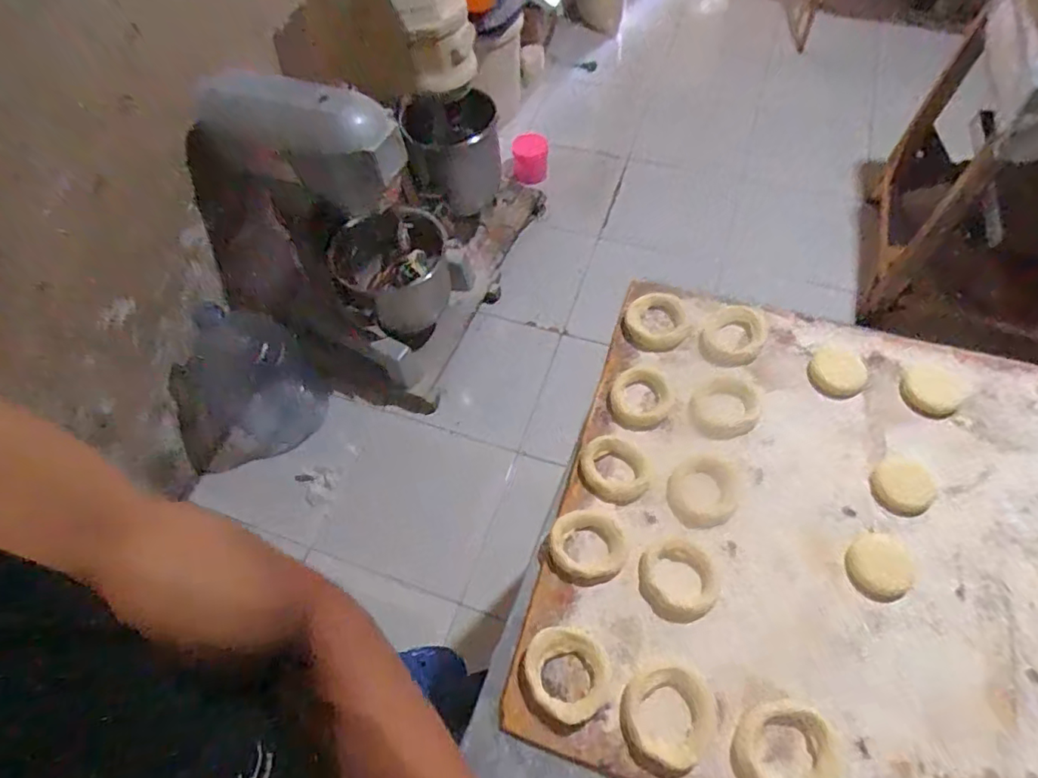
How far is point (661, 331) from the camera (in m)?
0.55
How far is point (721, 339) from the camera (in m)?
0.53
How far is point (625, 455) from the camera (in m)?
0.48
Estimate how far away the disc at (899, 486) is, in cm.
46.5
